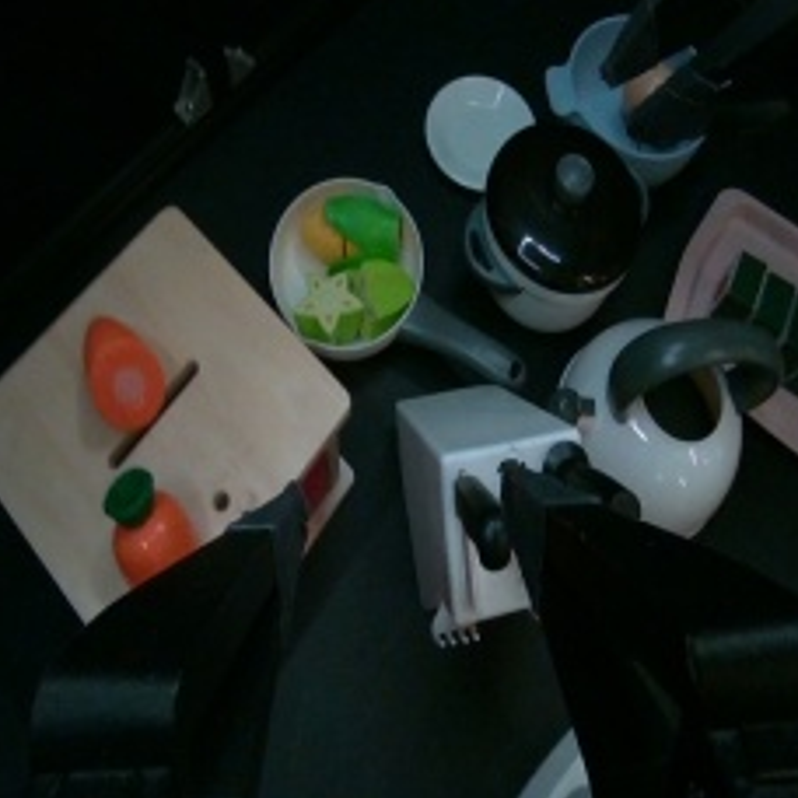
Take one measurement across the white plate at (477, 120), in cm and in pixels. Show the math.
True size ≈ 8.6 cm
Edges: (439, 167), (502, 83)
Size in the image = √((502 − 439)² + (167 − 83)²) = 105 px
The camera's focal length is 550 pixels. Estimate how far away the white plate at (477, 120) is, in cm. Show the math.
Distance = focal length × true size / size in the image = 550 × 8.6 / 105 = 45.0 cm
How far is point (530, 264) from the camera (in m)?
0.347
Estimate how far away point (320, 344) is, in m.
0.362
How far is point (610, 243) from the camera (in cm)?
35.0
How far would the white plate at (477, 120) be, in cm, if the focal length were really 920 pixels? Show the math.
Distance = focal length × true size / size in the image = 920 × 8.6 / 105 = 75.4 cm
